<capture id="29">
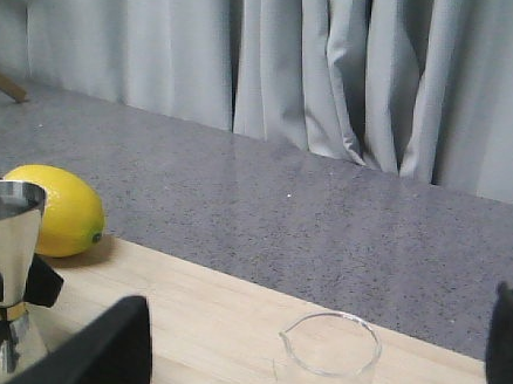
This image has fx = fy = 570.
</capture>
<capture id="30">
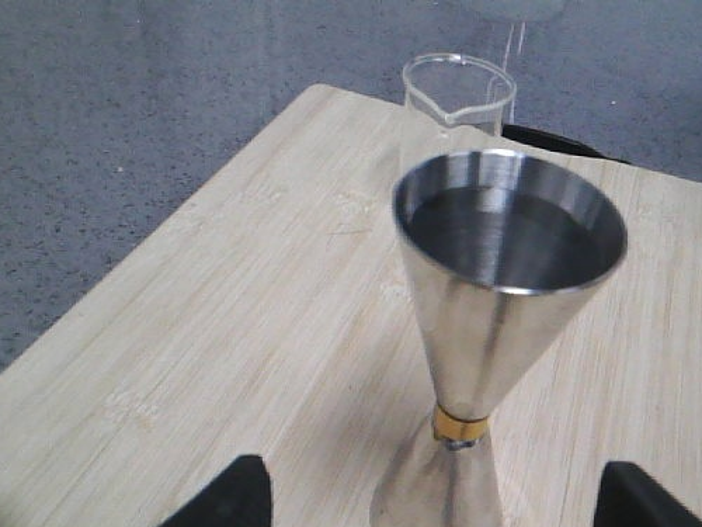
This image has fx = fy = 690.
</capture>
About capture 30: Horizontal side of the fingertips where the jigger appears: right
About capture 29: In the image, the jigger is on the left.
